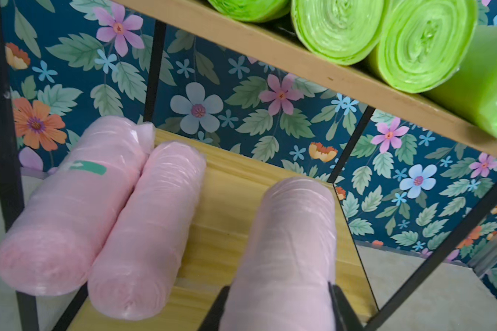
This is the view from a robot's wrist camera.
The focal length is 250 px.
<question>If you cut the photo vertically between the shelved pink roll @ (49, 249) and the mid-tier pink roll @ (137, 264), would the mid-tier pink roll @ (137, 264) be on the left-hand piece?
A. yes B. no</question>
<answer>B</answer>
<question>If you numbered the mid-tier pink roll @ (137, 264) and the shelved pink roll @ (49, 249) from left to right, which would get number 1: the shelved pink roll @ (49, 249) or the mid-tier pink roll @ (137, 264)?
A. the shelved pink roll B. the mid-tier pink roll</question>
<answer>A</answer>
